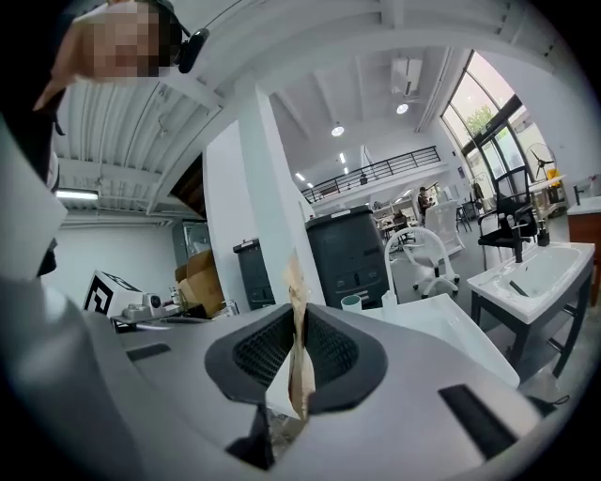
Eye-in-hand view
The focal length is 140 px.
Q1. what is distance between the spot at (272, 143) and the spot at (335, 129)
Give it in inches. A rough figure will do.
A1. Best guess: 208 inches.

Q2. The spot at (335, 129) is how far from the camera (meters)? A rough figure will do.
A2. About 4.56 meters.

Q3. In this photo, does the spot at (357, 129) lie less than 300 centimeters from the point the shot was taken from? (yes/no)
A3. no

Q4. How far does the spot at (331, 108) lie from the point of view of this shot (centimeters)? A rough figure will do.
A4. 383 centimeters.

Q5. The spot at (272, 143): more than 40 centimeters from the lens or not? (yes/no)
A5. yes

